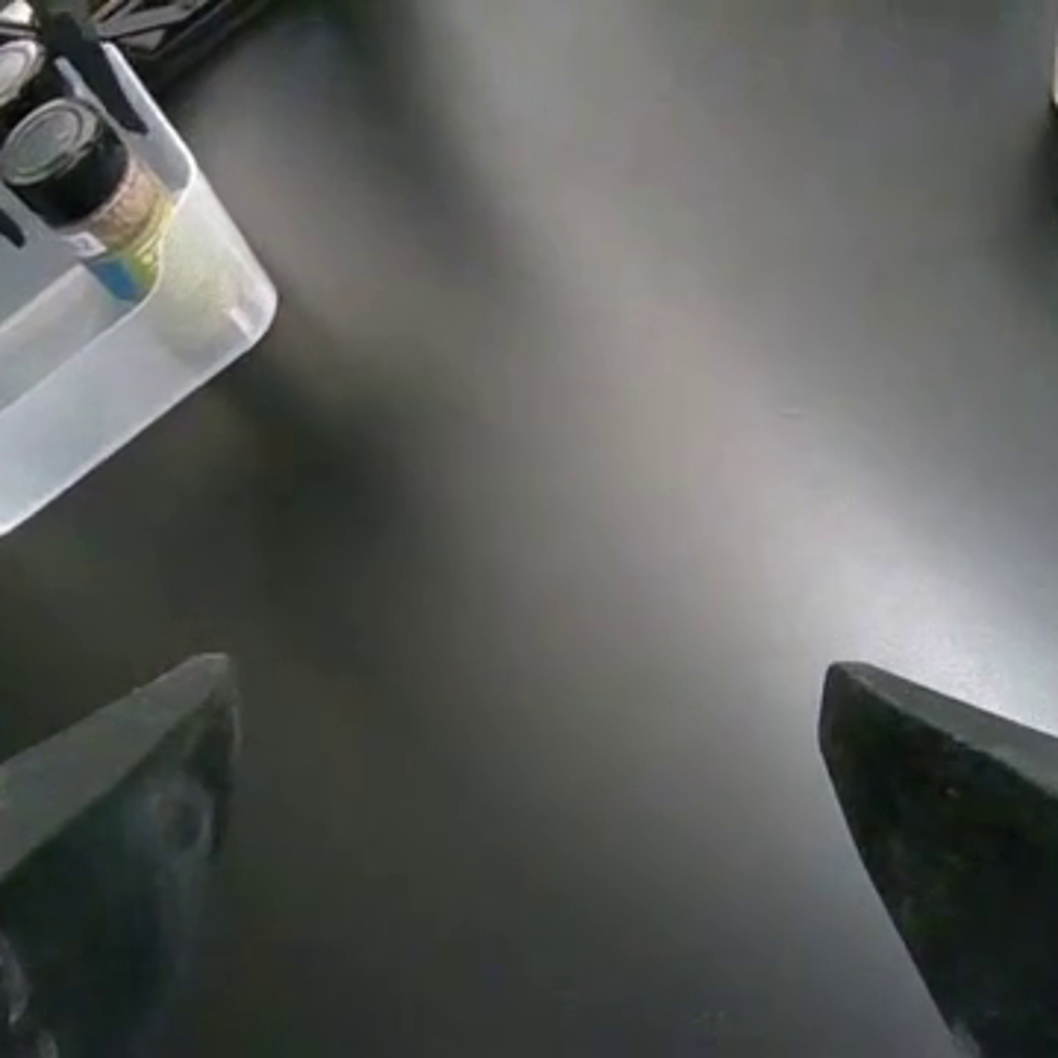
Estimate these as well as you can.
| the dark lid @ <66, 151> width estimate | 0.043 meters |
| the dark lid @ <66, 151> depth | 0.352 meters |
